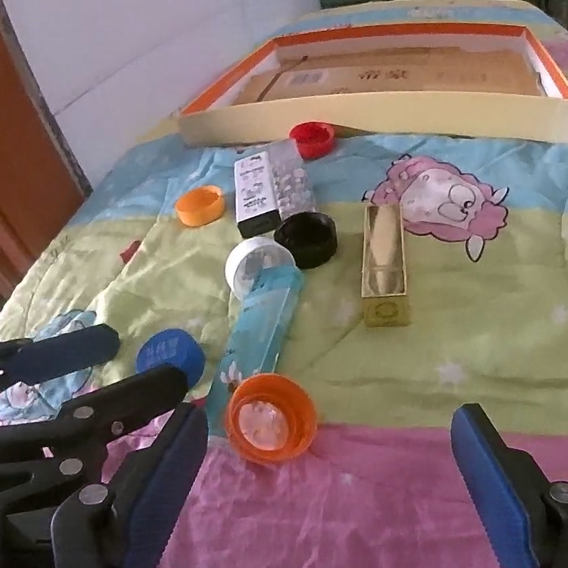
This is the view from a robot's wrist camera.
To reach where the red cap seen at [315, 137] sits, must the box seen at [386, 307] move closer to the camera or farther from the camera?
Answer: farther
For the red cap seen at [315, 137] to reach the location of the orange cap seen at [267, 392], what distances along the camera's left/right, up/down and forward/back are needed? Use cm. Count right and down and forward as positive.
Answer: (-1.0, 14.5, -14.0)
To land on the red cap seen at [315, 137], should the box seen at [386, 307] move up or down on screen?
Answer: up
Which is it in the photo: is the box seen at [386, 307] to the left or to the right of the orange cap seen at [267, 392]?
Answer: right
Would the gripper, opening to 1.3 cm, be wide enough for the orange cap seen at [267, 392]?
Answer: no
